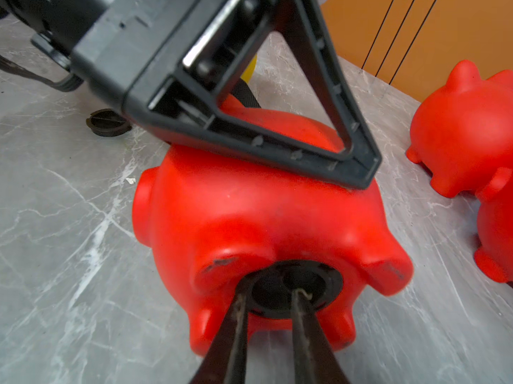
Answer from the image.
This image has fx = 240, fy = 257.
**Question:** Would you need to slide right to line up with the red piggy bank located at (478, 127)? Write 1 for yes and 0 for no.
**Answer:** 1

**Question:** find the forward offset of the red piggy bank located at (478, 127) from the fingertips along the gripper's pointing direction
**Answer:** 6.1 in

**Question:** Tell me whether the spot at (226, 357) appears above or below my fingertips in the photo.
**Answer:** Below

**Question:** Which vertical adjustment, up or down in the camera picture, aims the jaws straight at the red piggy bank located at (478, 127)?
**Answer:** Up

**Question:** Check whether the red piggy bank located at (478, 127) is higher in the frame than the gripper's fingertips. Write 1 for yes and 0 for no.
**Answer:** 1

